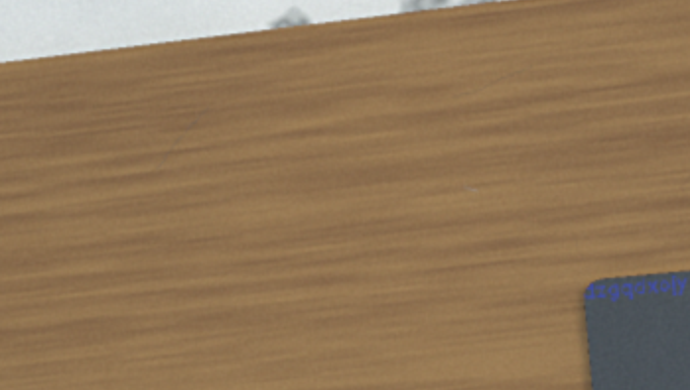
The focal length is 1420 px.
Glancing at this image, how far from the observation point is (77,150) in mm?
240

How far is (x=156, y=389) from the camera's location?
24.1cm

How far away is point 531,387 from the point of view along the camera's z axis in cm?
23.6

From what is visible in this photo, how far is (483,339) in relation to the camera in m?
0.24
